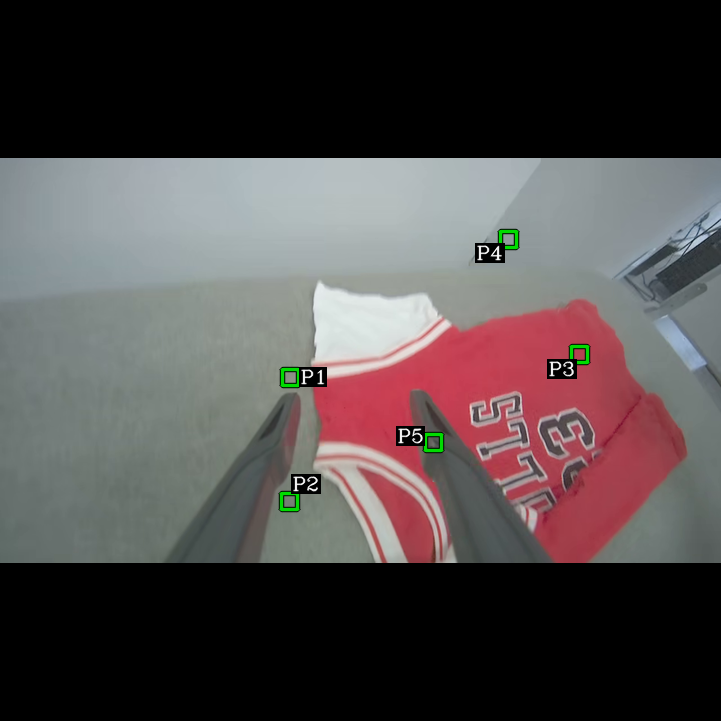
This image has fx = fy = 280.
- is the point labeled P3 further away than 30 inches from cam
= no
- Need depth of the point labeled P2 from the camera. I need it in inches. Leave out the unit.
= 8.1
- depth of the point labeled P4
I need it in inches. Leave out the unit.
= 29.5
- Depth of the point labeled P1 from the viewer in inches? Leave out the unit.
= 10.2
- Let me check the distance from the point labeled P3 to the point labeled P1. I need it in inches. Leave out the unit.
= 15.3
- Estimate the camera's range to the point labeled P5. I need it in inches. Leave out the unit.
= 3.1
